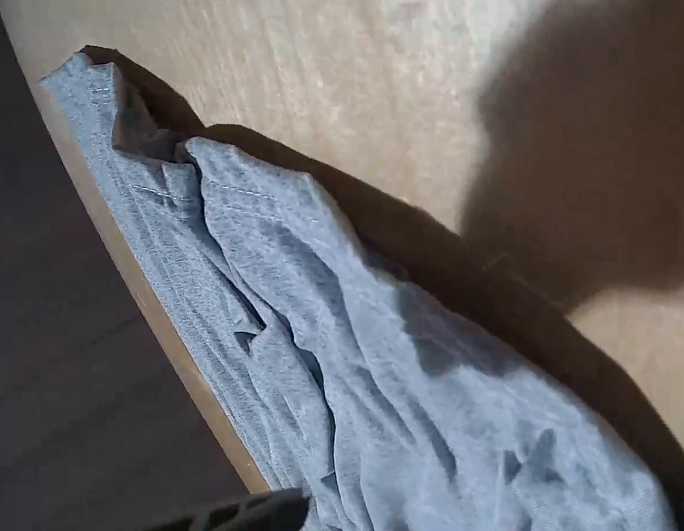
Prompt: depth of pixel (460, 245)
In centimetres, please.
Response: about 12 centimetres

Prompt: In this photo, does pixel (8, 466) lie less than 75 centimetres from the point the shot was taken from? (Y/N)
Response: N

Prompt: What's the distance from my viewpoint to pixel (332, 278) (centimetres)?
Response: about 17 centimetres

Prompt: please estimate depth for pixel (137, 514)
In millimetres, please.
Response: about 1384 millimetres

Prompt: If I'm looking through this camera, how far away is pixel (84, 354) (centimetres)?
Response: about 118 centimetres

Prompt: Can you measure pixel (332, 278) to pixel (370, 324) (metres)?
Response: about 0.02 metres

